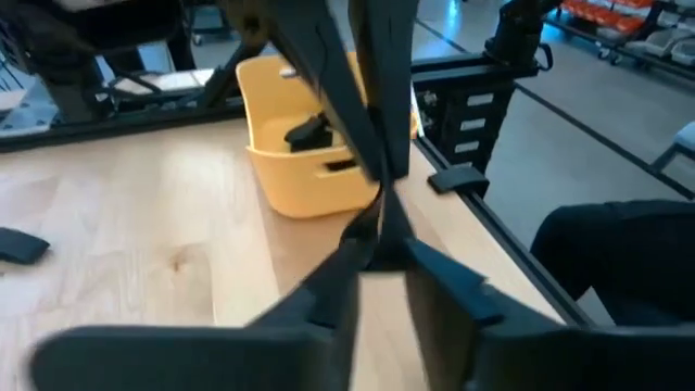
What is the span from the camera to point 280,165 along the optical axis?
263 mm

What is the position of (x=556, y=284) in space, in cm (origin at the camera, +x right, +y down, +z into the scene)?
(15.8, 6.5, 26.8)

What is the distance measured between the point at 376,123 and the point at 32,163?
1.448 feet

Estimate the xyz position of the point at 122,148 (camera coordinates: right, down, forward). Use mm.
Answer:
(-261, -58, 399)

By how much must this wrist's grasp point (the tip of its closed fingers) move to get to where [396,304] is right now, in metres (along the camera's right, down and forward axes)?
(0.023, 0.057, 0.144)

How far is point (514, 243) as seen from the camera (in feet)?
0.979

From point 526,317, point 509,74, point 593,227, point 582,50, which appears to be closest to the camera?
point 526,317

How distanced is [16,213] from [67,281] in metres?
0.117

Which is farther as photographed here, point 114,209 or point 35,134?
point 35,134

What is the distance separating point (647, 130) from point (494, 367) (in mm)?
2583

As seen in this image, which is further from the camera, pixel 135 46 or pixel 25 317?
pixel 25 317

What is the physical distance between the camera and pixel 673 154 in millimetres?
1758

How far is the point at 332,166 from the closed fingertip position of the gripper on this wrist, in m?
0.180

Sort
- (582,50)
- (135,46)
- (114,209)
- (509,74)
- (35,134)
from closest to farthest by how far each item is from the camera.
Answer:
(135,46), (114,209), (35,134), (509,74), (582,50)

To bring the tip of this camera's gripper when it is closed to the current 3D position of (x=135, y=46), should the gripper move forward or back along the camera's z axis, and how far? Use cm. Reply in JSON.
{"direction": "forward", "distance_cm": 2.5}

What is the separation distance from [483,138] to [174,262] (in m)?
0.503

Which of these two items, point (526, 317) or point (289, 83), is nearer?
point (526, 317)

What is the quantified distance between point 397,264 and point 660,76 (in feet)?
11.307

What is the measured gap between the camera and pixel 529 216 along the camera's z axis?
1.445 meters

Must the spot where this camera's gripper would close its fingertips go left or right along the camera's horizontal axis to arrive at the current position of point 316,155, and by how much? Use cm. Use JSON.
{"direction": "left", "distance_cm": 3.5}

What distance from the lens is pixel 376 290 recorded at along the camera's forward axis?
0.262 meters

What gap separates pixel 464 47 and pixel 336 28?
2.990 meters

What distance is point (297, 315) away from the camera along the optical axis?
6.1 centimetres

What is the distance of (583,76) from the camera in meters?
2.543

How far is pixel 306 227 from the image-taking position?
0.310 m

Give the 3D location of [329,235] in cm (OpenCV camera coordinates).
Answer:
(-1.8, 3.1, 30.3)

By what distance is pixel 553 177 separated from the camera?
5.427 ft
